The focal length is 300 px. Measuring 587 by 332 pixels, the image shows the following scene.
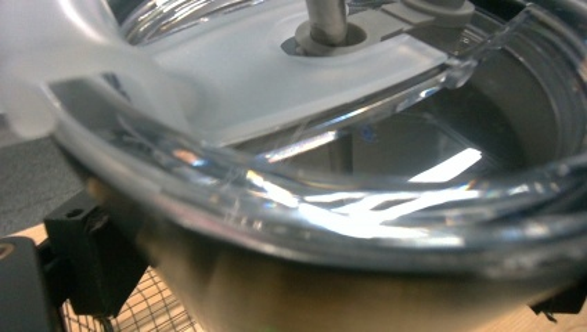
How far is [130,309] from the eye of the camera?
0.262m

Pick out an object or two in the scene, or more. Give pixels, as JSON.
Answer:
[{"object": "pot", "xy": [346, 228]}, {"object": "grey knob", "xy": [326, 21]}]
